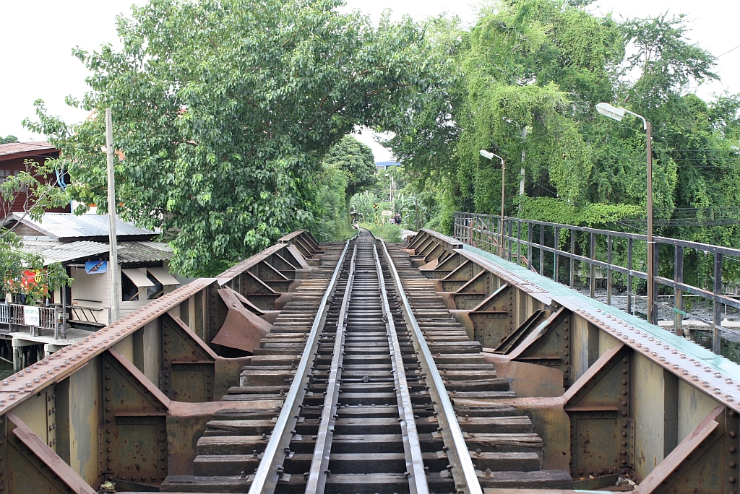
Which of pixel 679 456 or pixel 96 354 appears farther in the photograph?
pixel 96 354

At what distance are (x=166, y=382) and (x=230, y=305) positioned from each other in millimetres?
1870

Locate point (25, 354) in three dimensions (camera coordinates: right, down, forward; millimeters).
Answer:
(-14232, 4435, 25484)

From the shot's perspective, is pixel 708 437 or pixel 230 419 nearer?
pixel 708 437

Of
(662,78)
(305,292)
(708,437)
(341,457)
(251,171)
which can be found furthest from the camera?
(662,78)

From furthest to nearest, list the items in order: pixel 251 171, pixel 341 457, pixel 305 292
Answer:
pixel 251 171
pixel 305 292
pixel 341 457

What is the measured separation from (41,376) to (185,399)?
2677mm

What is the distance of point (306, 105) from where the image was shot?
20109mm

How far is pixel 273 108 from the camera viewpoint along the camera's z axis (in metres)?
19.6

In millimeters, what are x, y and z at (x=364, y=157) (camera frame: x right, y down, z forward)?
(-472, -7829, 53656)

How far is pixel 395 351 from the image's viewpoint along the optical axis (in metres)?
6.68

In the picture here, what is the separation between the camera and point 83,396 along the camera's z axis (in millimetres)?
4320

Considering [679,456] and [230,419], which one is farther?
[230,419]

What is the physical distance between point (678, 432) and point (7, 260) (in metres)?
12.6

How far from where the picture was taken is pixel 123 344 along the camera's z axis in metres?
5.06

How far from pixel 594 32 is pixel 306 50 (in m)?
16.4

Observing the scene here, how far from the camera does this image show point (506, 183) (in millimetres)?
29125

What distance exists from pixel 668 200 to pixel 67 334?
26.1 m

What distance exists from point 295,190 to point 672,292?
2051 centimetres

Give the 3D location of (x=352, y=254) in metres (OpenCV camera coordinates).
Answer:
(-0.55, 0.23, 19.05)

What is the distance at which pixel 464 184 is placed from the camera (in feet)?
99.0

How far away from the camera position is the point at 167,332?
611 centimetres

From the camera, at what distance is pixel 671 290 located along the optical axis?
29.0 metres
